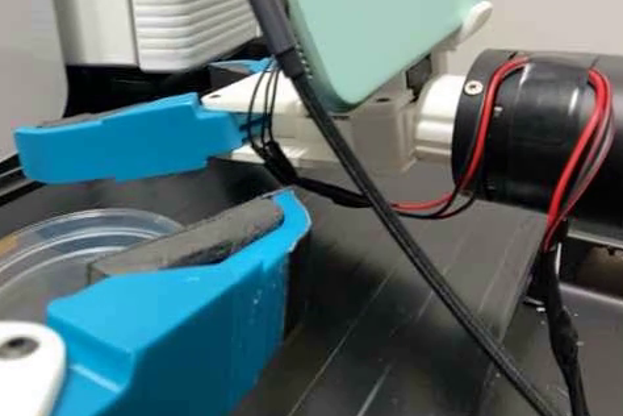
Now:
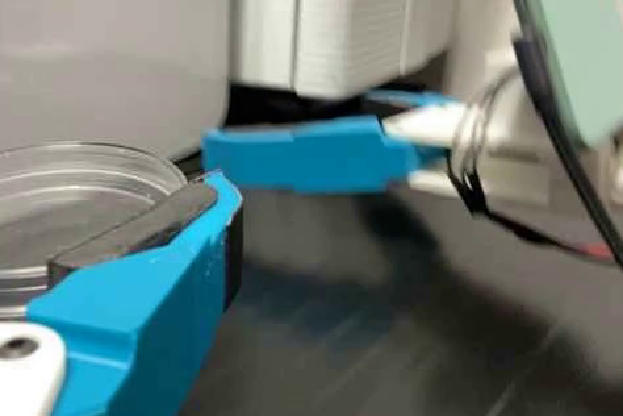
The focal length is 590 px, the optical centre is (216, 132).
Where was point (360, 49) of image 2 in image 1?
[202, 14]
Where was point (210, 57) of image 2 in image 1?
[36, 39]
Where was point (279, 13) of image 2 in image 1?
out of view
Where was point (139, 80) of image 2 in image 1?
out of view
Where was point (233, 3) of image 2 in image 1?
out of view
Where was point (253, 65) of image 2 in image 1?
[92, 43]
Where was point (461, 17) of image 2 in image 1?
out of view
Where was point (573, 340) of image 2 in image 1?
[406, 287]
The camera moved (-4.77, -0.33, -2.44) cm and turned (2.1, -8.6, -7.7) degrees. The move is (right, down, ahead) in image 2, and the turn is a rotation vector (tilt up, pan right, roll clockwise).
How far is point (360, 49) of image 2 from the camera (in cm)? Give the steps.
In image 1: (202, 14)
Lens distortion: small
Corrected for the turn = (202, 14) rotated by (-2.1, 8.6, 7.7) degrees = (305, 40)
Disparity in x = 305 - 360 = -55 px
Pixels from centre = 305 - 216 = 89 px
Depth = (focal length × move right - pixels from centre × move ahead) / disparity = (590 × (-4.77) - 89 × (-2.44)) / (-55) = (-2814.3 - (-217.16)) / (-55) = -2597.14 / (-55) = 47.2 cm
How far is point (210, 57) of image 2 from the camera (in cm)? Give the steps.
In image 1: (36, 39)
Lens distortion: small
Corrected for the turn = (36, 39) rotated by (-2.1, 8.6, 7.7) degrees = (142, 47)
Disparity in x = 142 - 210 = -68 px
Pixels from centre = 142 - 216 = -74 px
Depth = (focal length × move right - pixels from centre × move ahead) / disparity = (590 × (-4.77) - (-74) × (-2.44)) / (-68) = (-2814.3 - 180.56) / (-68) = -2994.86 / (-68) = 44.0 cm
